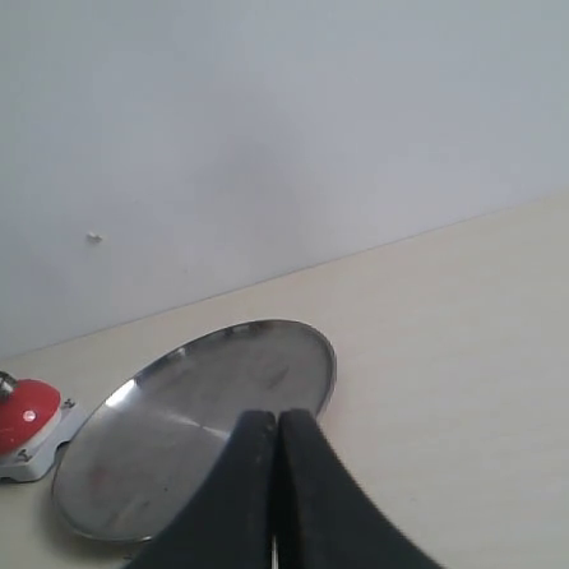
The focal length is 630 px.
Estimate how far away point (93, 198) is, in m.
0.734
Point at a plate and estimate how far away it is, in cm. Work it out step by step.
Location: (202, 421)
Opposite edges: (63, 515), (314, 329)
Span in pixels = √((314 - 63)² + (515 - 329)²) = 312 px
True span ≈ 25.4 cm
Depth = focal length × true span / span in pixels = 630 × 25.4 / 312 = 51.3 cm
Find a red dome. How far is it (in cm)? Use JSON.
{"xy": [13, 417], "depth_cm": 58.4}
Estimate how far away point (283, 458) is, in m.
0.097
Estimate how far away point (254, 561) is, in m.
0.070
